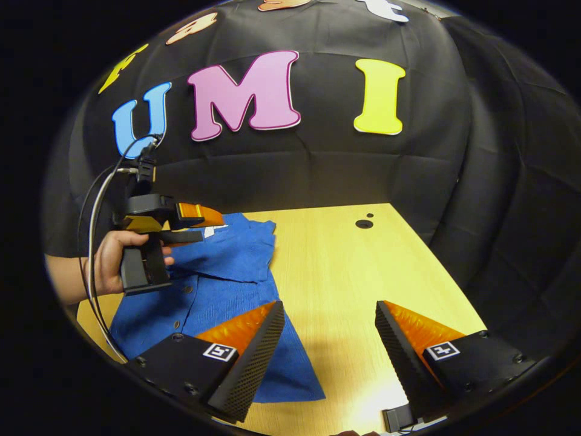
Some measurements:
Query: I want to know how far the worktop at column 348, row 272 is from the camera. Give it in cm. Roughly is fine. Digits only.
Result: 38
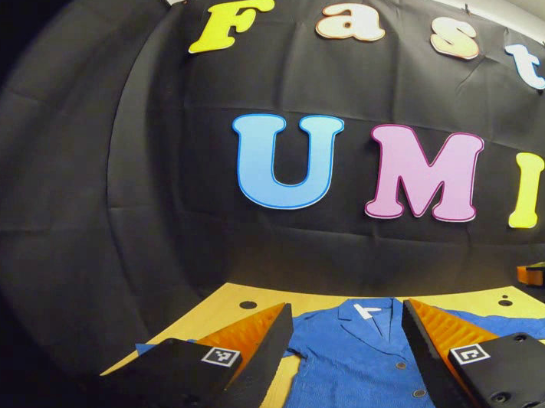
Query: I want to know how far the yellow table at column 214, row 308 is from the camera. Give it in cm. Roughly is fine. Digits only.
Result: 62
